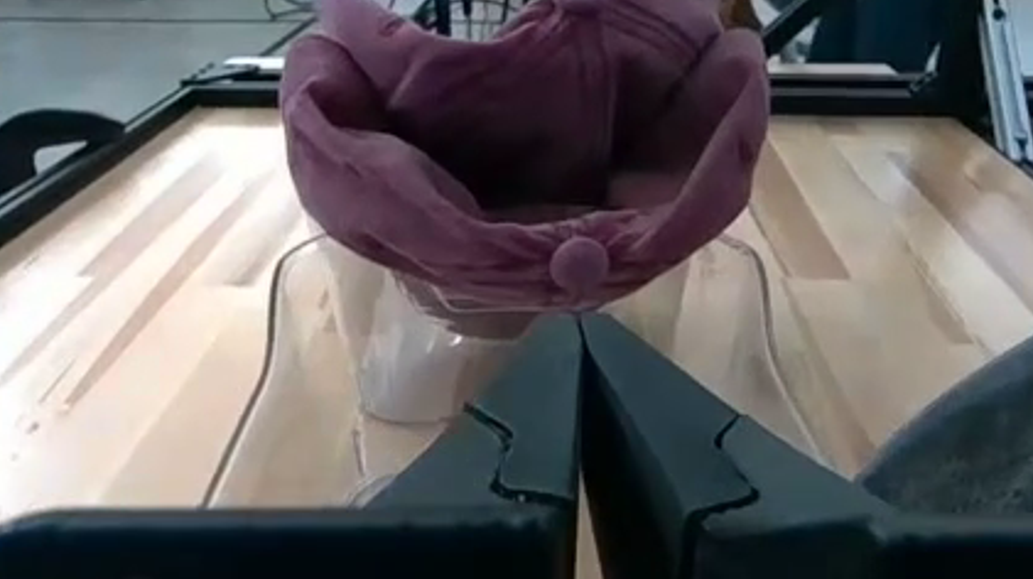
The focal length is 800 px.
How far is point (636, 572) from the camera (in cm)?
7.7
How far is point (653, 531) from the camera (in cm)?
7.1
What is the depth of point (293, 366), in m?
0.405
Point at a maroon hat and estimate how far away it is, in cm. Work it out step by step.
Position in the image: (521, 163)
Edges: (291, 158), (766, 123)
Span in pixels = √((766 - 291)² + (158 - 123)²) = 476 px
True span ≈ 15.5 cm
Distance from the camera = focal length · true span / span in pixels = 800 · 15.5 / 476 = 26.1 cm
